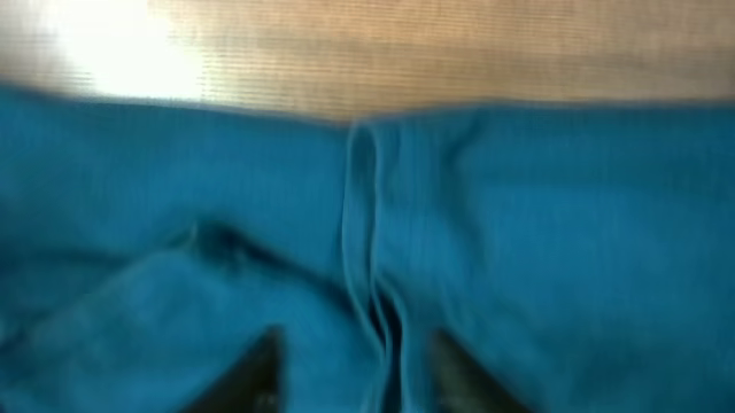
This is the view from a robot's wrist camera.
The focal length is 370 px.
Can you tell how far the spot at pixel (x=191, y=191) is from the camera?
0.195 meters

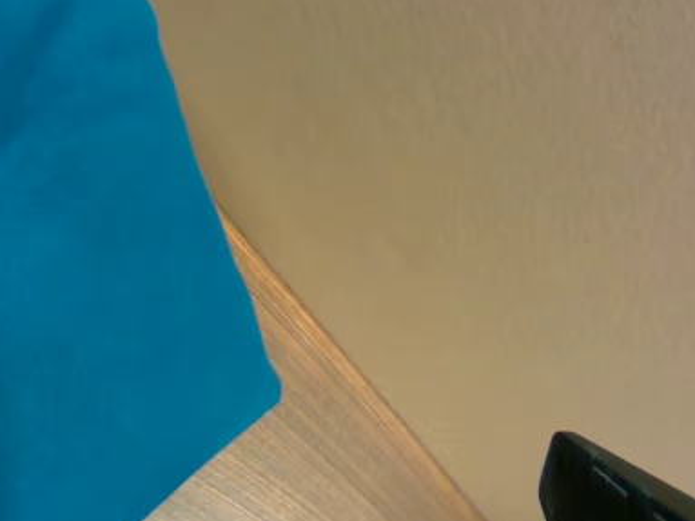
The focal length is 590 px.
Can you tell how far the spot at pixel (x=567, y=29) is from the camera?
0.265 meters

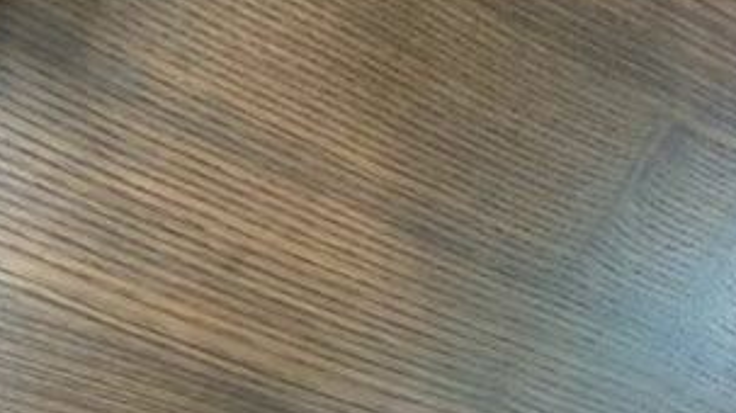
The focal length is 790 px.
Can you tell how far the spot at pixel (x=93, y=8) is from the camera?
0.157 meters

